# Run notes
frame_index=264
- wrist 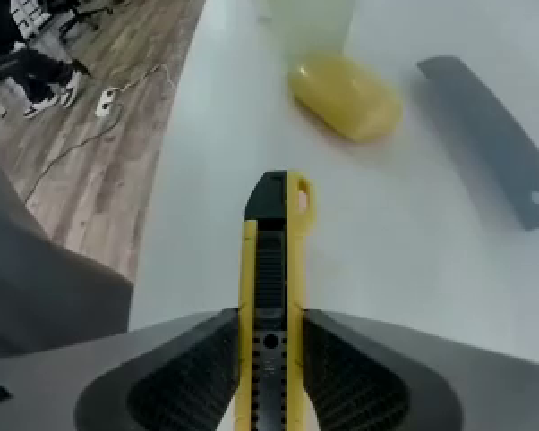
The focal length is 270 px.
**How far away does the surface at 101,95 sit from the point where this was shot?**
1.47m

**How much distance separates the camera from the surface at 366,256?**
0.16m

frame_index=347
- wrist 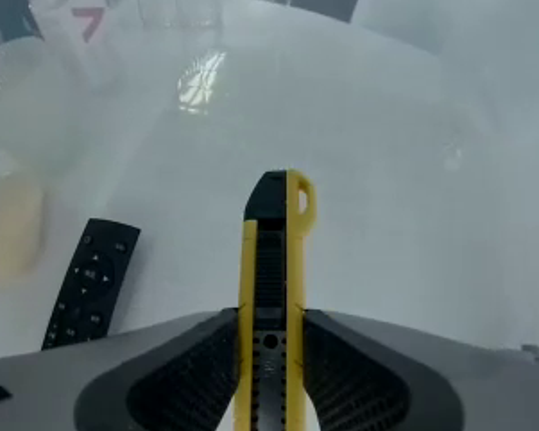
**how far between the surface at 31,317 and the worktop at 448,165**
0.44m

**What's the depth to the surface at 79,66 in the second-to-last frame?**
1.55m

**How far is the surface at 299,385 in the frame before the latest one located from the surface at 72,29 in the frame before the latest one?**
3.58m

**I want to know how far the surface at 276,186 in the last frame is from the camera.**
0.13m

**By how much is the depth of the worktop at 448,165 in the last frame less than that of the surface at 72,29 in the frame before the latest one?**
1.86m

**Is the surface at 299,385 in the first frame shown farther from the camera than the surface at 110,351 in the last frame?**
yes

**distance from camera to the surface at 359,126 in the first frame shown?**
0.18m

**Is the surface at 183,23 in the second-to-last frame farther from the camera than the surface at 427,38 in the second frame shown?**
yes

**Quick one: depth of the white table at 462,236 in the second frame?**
0.25m

